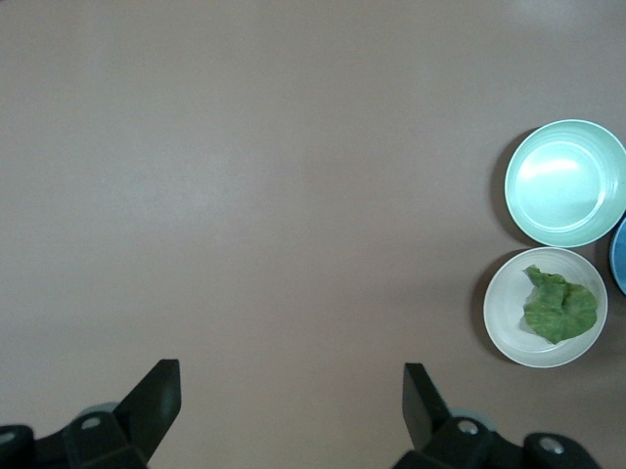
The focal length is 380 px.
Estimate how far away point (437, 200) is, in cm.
61.1
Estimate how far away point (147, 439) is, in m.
0.124
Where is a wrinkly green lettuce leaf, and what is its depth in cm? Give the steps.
Pixel: (559, 313)
Opposite edges: (541, 336), (566, 282)
Apparent size = sqrt((566 - 541)^2 + (336 - 282)^2) = 60 px
Actual size: about 9.6 cm
Depth = focal length * actual size / apparent size = 380 * 9.6 / 60 = 60.8 cm
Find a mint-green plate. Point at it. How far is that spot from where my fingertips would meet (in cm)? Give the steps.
Where the fingertips would meet: pixel (292, 381), depth: about 16.4 cm
Mint-green plate: pixel (565, 173), depth: about 59.8 cm
Ahead = object depth - fingertip depth = 59.8 - 16.4 = 43.4 cm
Right of the fingertips: about 40.8 cm
Down from the fingertips: about -16.6 cm
Total distance = sqrt(ahead^2 + right^2 + down^2) = sqrt(43.4^2 + 40.8^2 + (-16.6)^2) = 61.8 cm
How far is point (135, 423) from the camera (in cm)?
11.7
